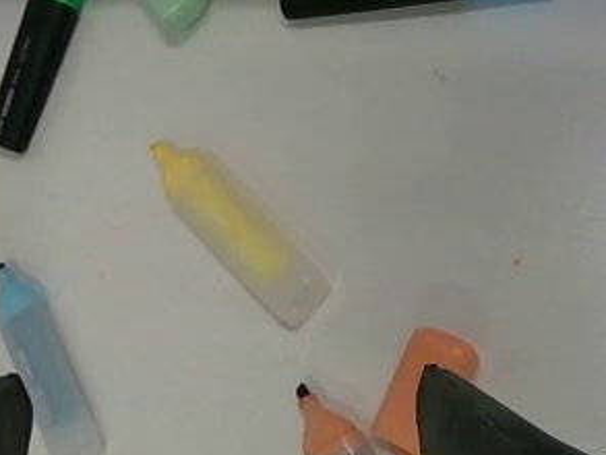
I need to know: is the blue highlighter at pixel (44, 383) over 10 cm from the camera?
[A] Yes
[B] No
[A] Yes
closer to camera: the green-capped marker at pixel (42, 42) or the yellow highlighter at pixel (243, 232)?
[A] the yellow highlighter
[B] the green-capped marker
[A] the yellow highlighter
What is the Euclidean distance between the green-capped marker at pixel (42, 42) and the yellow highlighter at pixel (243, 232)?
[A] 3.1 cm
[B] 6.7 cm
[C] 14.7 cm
[C] 14.7 cm
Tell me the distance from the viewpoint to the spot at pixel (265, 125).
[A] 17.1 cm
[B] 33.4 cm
[B] 33.4 cm
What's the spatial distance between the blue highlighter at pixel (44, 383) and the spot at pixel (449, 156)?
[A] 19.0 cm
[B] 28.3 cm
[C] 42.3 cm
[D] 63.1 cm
[A] 19.0 cm
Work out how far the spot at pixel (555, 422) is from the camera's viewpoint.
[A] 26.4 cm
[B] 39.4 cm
[A] 26.4 cm
